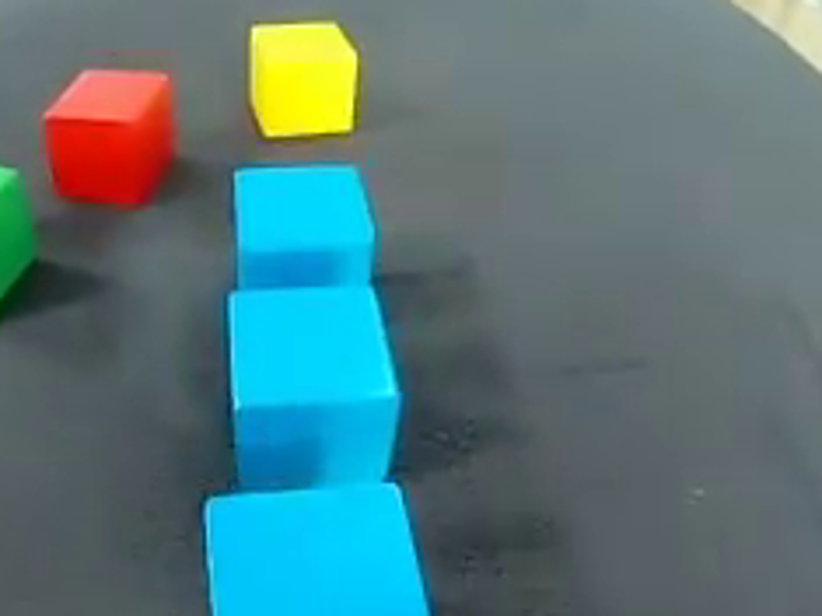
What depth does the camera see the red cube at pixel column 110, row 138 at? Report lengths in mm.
195 mm
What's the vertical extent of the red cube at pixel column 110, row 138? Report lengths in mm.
28 mm
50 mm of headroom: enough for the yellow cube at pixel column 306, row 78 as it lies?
Yes
